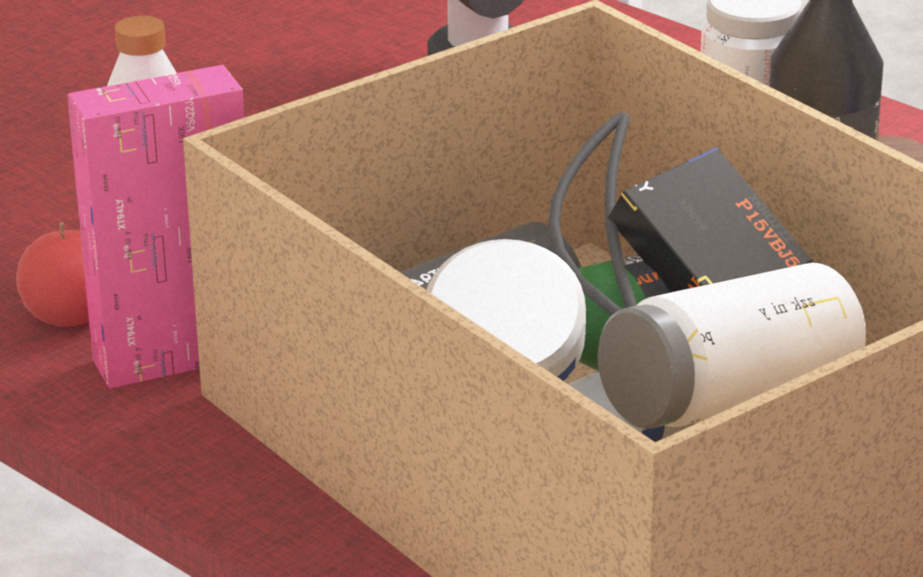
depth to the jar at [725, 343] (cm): 131
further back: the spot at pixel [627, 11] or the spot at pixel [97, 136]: spot at pixel [627, 11]
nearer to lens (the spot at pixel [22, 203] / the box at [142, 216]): box at [142, 216]
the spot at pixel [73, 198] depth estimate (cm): 177
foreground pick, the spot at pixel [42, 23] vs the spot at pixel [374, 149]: spot at pixel [374, 149]
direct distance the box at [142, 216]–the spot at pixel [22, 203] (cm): 27
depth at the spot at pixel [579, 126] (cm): 165
